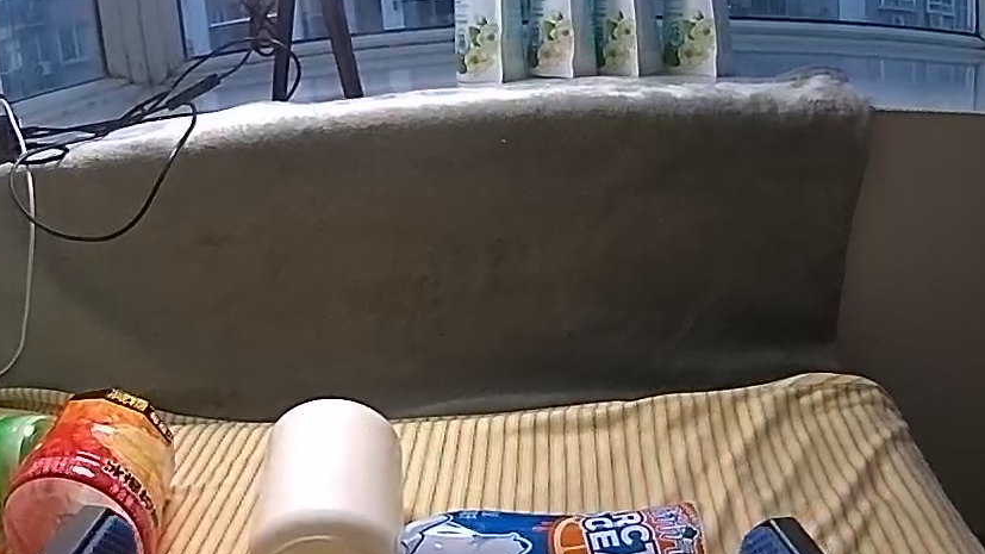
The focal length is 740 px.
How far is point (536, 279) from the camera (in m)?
0.481
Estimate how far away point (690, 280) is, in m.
0.473
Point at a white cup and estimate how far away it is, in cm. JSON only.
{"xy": [328, 512], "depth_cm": 29.1}
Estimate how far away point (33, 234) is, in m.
0.499
